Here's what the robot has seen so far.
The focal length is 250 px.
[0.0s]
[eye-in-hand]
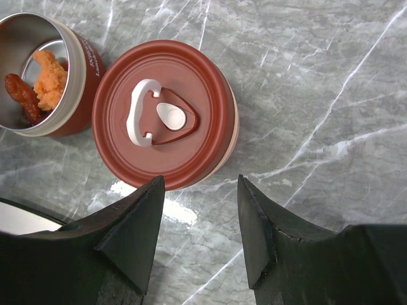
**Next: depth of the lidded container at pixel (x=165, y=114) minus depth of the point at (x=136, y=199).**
2.9 inches.

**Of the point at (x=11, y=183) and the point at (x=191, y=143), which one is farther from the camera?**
The point at (x=11, y=183).

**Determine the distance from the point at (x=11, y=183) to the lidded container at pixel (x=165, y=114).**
9.7 inches.

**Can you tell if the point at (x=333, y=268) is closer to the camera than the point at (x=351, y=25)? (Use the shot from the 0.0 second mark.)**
Yes.

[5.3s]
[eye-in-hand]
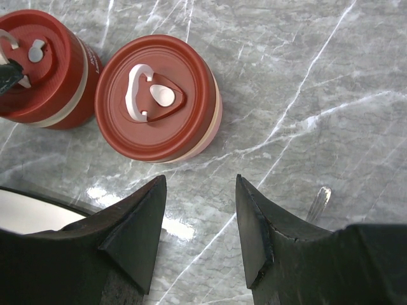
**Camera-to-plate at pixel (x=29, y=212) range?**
11.8 inches.

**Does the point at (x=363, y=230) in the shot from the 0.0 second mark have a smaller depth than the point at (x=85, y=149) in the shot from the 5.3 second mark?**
Yes.

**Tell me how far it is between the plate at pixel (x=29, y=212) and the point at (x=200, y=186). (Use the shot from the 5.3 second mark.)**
8.4 inches.

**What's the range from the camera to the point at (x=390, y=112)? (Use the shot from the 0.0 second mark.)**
8.3 inches.

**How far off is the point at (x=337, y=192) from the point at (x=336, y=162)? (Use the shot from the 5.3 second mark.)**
1.2 inches.

